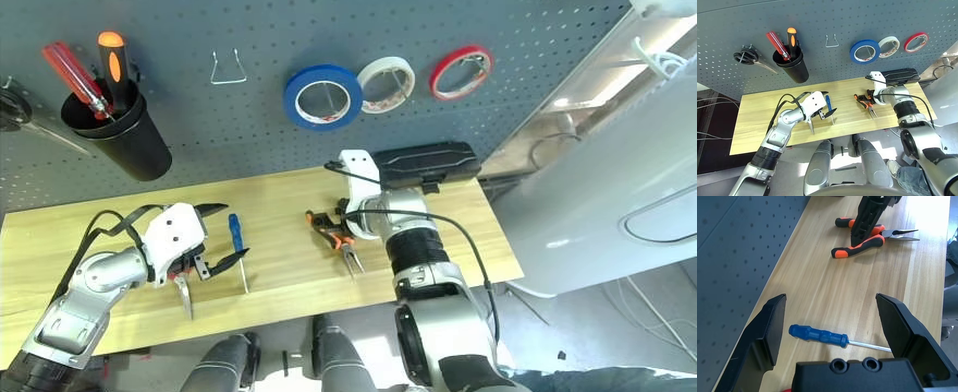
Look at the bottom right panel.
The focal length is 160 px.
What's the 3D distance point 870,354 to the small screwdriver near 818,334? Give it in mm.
79
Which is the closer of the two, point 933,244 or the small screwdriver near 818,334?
small screwdriver near 818,334
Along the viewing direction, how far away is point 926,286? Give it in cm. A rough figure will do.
25
